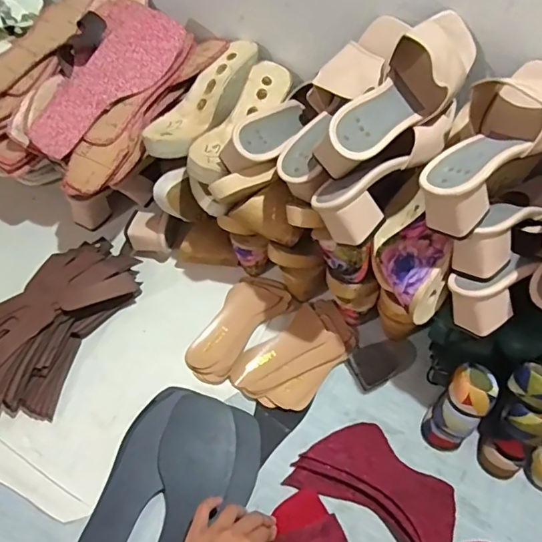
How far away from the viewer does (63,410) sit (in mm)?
651

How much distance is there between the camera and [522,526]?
1.968ft

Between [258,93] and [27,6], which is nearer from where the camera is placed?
[258,93]

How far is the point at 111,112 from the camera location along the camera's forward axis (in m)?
0.693

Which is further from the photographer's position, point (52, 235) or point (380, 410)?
point (52, 235)

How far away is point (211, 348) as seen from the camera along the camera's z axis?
2.291 feet

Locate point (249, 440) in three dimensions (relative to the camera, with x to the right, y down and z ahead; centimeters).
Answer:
(-2.8, 21.7, 63.9)

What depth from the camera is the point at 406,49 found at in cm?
52.9

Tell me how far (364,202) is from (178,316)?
342 millimetres

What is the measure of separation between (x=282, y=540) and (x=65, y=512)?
252mm

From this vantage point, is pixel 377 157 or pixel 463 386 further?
pixel 463 386

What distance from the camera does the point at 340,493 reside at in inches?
23.69

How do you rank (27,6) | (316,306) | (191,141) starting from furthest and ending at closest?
(27,6), (316,306), (191,141)

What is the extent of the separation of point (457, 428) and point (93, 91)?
64.2cm

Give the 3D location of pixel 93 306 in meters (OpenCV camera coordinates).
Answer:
(-0.244, 0.049, 0.685)

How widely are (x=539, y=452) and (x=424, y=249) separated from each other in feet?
0.977

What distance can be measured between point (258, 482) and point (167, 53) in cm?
58.3

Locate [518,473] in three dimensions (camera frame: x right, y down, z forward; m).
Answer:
(0.316, 0.258, 0.637)

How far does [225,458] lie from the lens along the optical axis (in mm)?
624

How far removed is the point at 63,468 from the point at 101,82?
1.657 feet

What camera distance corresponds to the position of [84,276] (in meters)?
0.690

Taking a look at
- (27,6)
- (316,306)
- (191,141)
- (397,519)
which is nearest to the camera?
(397,519)

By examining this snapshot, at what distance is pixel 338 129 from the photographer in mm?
486
